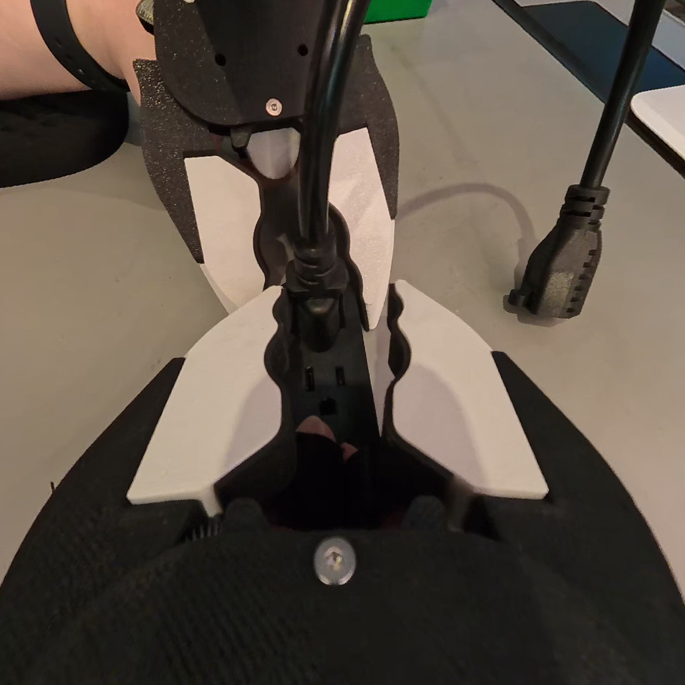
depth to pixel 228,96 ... 122 millimeters
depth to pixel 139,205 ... 212 millimeters
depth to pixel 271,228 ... 212 millimeters
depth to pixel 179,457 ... 71 millimeters
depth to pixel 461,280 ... 206 millimeters
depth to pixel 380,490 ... 135 millimeters
